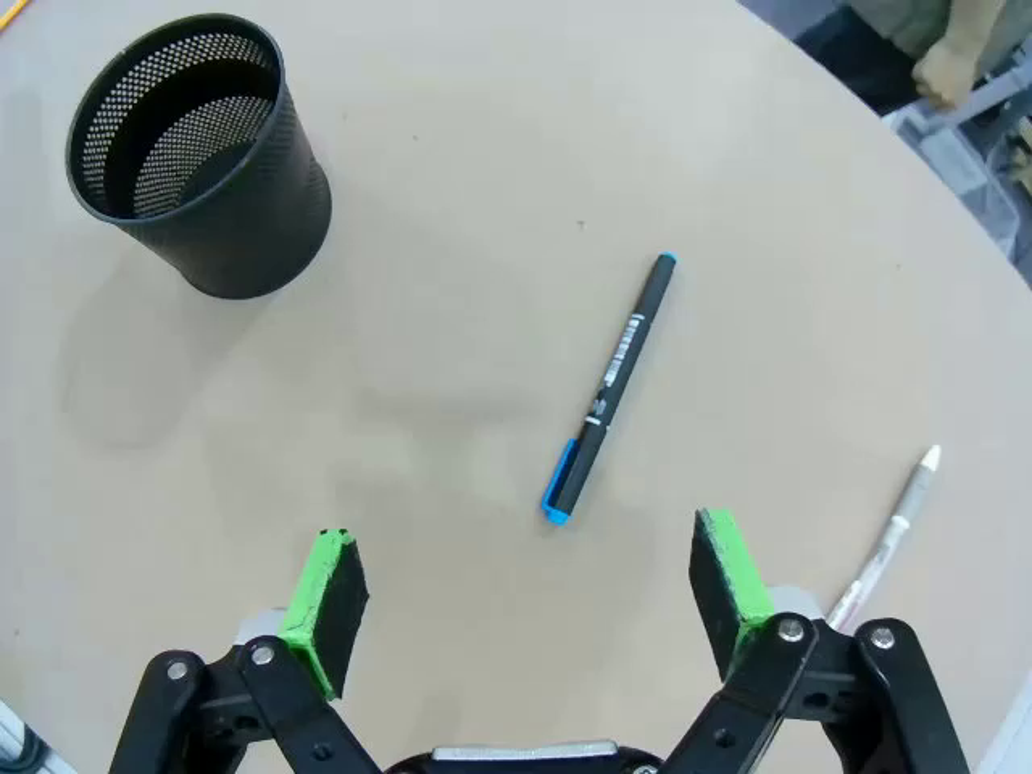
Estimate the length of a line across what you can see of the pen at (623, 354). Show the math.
Physical span ≈ 13.1 cm
Opposite edges: (550, 519), (668, 254)
Span in the image = √((668 − 550)² + (519 − 254)²) = 290 px
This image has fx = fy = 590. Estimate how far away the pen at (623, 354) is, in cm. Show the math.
Depth = focal length × physical span / span in the image = 590 × 13.1 / 290 = 26.7 cm
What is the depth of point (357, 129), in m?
0.251
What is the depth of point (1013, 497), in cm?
29.2
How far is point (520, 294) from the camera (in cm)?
25.5
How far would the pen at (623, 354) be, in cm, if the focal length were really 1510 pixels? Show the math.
Depth = focal length × physical span / span in the image = 1510 × 13.1 / 290 = 68.2 cm
